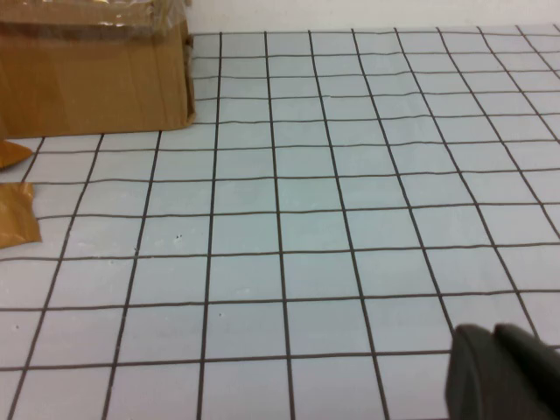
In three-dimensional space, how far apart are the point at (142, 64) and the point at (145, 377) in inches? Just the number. 9.5
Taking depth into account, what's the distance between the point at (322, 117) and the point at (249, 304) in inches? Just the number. 8.9
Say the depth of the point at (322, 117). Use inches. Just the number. 19.4
